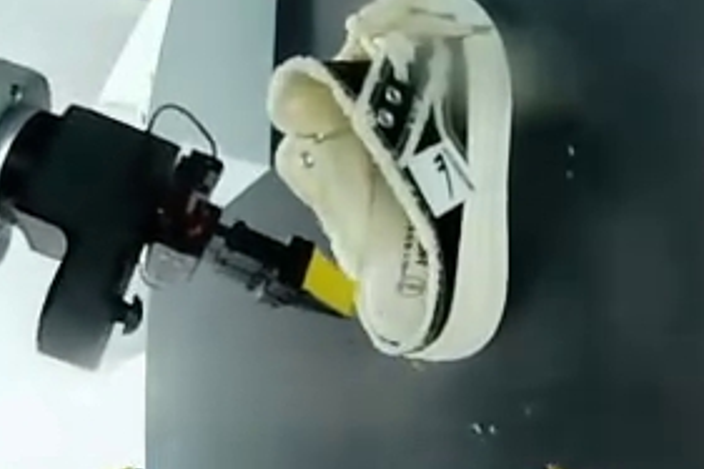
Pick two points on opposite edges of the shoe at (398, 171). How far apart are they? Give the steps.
Actual span ≈ 13.4 cm
Endpoints: (279, 171), (507, 171)
Span in the image = 507 − 279 = 228 px
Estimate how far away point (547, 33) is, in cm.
28.2
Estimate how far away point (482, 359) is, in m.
0.295
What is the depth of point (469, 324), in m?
0.278
